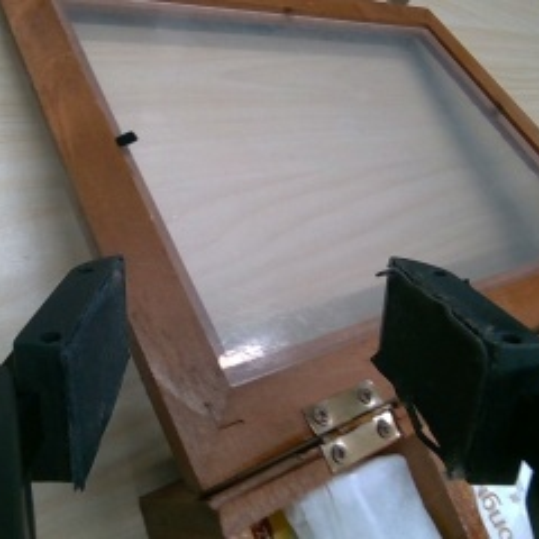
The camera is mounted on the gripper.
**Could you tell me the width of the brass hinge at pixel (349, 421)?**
0.016 m.

